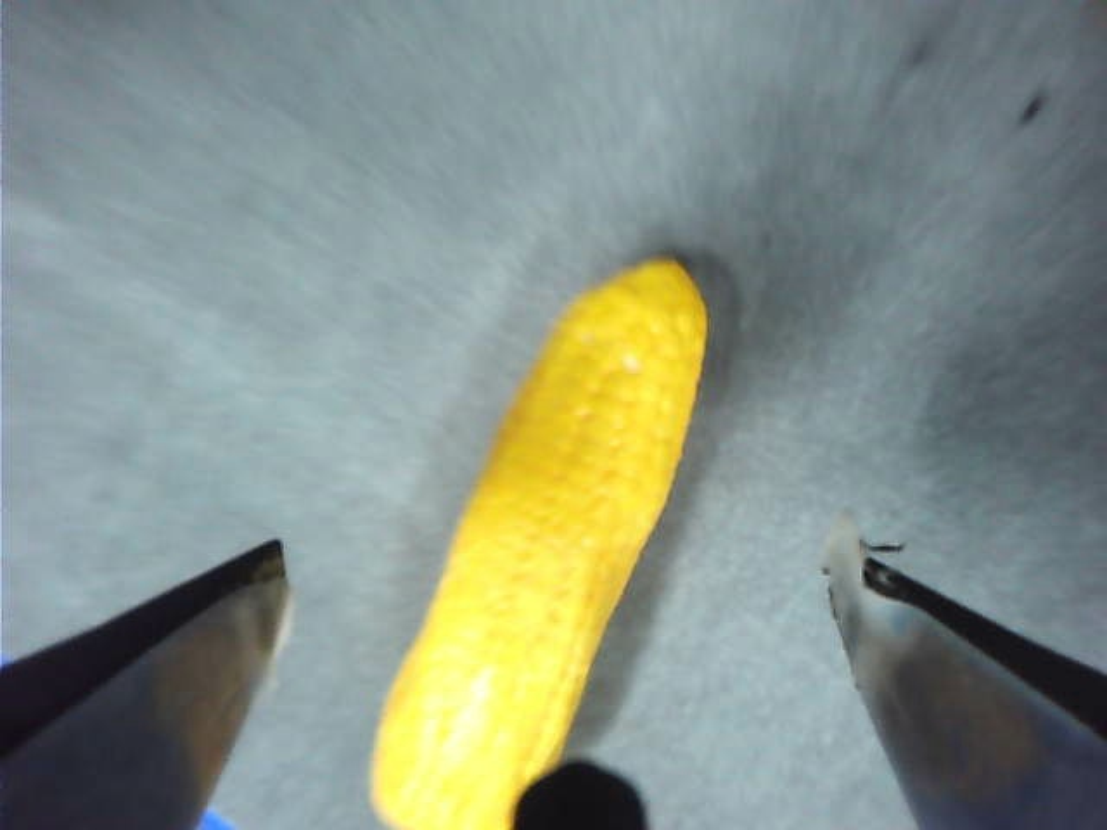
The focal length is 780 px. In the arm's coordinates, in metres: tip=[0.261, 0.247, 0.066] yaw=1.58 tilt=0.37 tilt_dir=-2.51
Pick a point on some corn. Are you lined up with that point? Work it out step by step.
Corn: at (554, 538)
Where the gripper would land: (590, 534)
Error right in the picture ≈ -0.007 m
Error up in the picture ≈ -0.001 m
Picture right, in the arm's axes = (cos(yaw), sin(yaw)) = (cos(1.58), sin(1.58)) = (-0.009, 1.000)
Picture up, in the arm's axes = (-sin(yaw), cos(yaw)) = (-1.000, -0.009)
Move = error right * picture right + error up * picture up = -0.007 * (-0.009, 1.000) + (-0.001) * (-1.000, -0.009) = (0.001, -0.007) m
New position = tip + move = (0.261, 0.247) + (0.001, -0.007) = (0.262, 0.240) m
Length of the move = sqrt(0.001^2 + (-0.007)^2) = 0.007 m
Lined up (within 0.02 m)? 0.007 < 0.02, so yes
